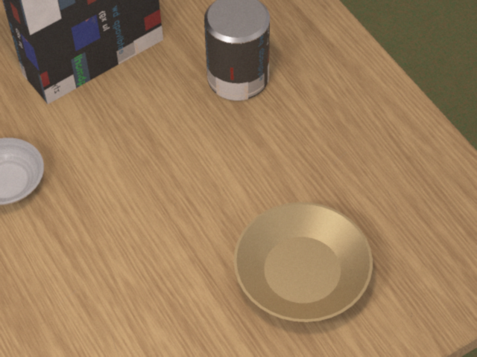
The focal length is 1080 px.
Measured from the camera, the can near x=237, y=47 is 47.2 inches away.
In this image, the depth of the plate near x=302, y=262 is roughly 45.2 inches.
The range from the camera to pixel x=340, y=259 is 45.2 inches.
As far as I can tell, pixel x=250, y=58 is 47.9 inches from the camera.
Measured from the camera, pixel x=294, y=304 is 44.0 inches away.
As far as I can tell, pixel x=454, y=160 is 48.3 inches from the camera.
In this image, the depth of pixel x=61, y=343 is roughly 43.4 inches.
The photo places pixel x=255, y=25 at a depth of 47.3 inches.
